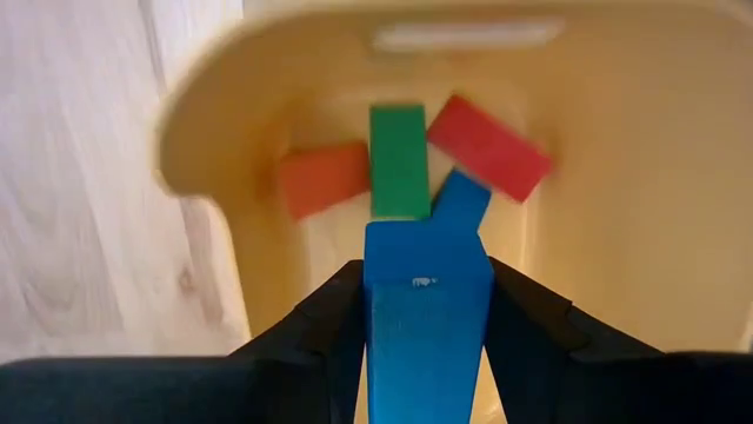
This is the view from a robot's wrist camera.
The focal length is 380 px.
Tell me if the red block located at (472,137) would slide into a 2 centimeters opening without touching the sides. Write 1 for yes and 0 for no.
0

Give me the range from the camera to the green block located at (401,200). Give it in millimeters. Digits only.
207

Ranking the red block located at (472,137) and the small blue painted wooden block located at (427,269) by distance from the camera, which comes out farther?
red block

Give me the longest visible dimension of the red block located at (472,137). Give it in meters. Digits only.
0.069

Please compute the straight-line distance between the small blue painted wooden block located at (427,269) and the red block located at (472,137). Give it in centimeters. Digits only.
15.0

